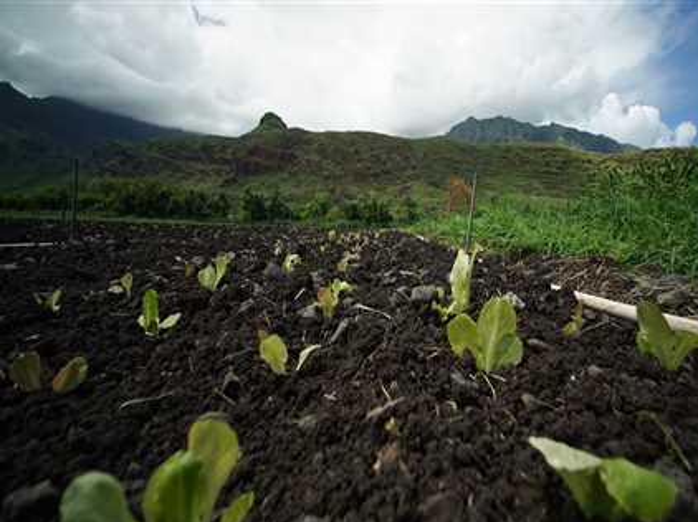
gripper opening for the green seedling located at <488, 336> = 9.2 centimeters.
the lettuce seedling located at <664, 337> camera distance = 49.4 centimeters.
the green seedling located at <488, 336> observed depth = 49.8 centimeters.
